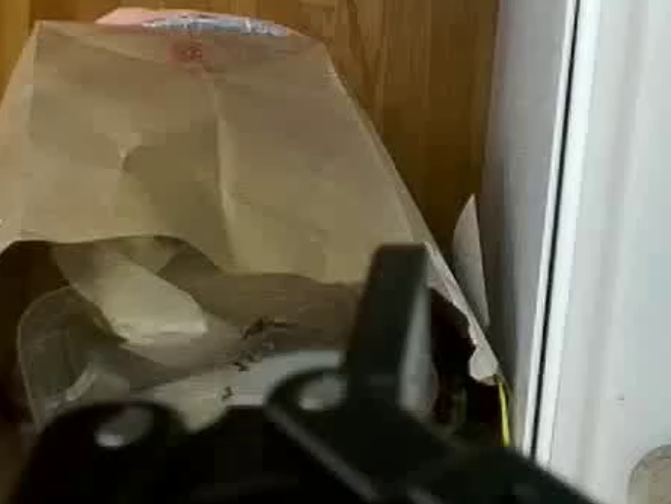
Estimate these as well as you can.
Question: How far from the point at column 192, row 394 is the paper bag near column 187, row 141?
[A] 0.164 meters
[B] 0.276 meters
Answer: A

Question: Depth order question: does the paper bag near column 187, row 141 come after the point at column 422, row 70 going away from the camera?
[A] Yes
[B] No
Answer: B

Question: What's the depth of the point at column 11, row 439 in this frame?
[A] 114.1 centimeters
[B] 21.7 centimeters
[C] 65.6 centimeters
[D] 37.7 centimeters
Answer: C

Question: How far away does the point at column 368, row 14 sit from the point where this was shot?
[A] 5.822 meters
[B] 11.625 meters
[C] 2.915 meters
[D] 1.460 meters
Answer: D

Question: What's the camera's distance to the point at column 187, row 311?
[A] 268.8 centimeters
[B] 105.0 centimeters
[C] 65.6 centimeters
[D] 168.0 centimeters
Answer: C

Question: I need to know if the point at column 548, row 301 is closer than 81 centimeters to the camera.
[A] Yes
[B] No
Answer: A

